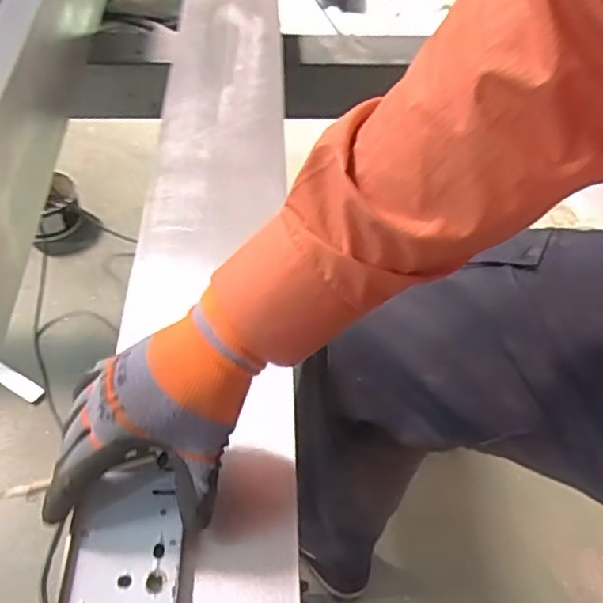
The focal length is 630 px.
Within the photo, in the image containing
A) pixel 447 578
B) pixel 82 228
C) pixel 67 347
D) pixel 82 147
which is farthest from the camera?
pixel 82 147

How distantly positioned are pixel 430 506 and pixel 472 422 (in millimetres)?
558

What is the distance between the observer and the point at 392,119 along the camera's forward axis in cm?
32.5

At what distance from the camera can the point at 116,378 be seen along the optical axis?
15.04 inches

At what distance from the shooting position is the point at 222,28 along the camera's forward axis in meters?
0.973

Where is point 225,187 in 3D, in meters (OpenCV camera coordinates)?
(-0.085, -0.125, 0.699)

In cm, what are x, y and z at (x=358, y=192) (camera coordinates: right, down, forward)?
(2.8, -5.5, 32.7)

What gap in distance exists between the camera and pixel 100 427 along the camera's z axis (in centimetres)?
37.2

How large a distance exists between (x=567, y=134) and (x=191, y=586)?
334mm

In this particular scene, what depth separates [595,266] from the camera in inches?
18.66

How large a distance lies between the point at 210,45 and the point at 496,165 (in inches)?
28.87

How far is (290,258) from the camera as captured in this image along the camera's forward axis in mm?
348

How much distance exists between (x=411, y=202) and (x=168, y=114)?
552 mm

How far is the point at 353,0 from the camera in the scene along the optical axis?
251.8 cm

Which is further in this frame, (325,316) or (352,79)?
(352,79)

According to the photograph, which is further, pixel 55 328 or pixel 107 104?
pixel 55 328

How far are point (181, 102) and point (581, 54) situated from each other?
2.030ft

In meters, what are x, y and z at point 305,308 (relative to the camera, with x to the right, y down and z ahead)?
(0.002, 0.004, 0.353)

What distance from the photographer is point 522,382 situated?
48.1 centimetres

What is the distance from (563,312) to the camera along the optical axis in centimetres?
45.5

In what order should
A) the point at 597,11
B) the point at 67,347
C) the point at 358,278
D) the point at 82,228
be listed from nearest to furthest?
the point at 597,11
the point at 358,278
the point at 67,347
the point at 82,228

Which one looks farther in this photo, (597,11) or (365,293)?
(365,293)

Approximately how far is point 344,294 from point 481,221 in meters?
0.081
